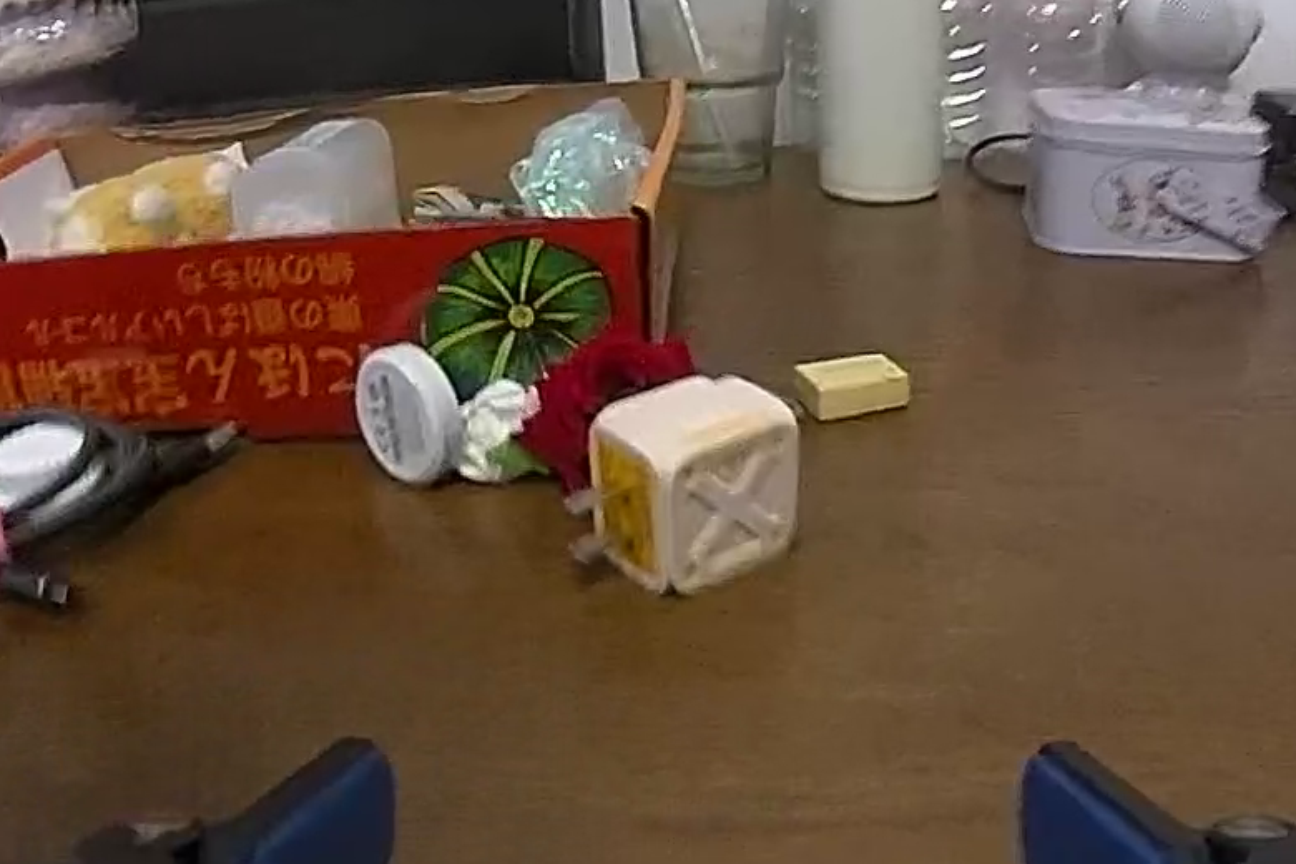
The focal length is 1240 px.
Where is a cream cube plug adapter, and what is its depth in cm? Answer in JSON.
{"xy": [698, 490], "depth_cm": 28.4}
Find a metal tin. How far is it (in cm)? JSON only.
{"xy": [1148, 175], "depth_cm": 50.1}
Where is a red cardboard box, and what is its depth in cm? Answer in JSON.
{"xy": [208, 333], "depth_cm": 35.6}
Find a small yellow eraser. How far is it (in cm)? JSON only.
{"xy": [851, 387], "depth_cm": 37.3}
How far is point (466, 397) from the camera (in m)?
0.37
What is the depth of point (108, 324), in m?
0.35
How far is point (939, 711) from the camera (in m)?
0.25
